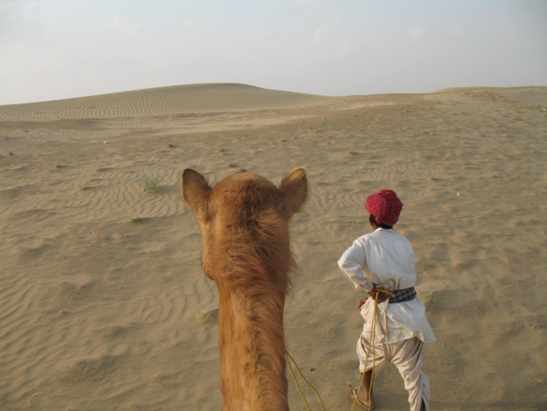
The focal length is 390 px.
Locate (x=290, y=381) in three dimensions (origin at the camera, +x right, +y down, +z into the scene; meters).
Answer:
(0.17, 1.76, 3.92)

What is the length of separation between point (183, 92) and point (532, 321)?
160 feet

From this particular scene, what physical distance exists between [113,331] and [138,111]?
1302 inches

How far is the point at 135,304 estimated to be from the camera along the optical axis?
513 centimetres

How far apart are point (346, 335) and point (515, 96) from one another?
30228 millimetres

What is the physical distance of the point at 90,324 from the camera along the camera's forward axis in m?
4.71

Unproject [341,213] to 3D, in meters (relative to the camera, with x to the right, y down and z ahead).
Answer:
(1.41, 0.16, 8.08)

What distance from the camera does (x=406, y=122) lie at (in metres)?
18.2

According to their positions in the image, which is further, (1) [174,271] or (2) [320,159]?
(2) [320,159]

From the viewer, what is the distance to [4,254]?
6.17m

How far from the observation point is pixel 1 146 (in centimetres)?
1397

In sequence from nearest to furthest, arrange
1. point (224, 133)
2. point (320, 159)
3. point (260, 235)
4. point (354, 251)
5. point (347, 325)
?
1. point (260, 235)
2. point (354, 251)
3. point (347, 325)
4. point (320, 159)
5. point (224, 133)

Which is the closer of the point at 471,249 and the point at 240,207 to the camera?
the point at 240,207

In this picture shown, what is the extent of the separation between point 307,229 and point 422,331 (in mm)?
4659

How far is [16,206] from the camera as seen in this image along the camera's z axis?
7961 millimetres

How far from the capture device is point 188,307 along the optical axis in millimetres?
5098

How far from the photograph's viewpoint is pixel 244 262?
1618 millimetres

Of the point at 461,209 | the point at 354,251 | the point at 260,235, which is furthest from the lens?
the point at 461,209

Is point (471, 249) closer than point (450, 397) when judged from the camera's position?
No

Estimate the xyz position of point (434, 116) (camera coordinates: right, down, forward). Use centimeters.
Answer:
(817, -453, 1984)

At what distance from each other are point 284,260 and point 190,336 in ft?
10.7

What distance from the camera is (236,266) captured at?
162 centimetres

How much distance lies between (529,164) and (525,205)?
402cm
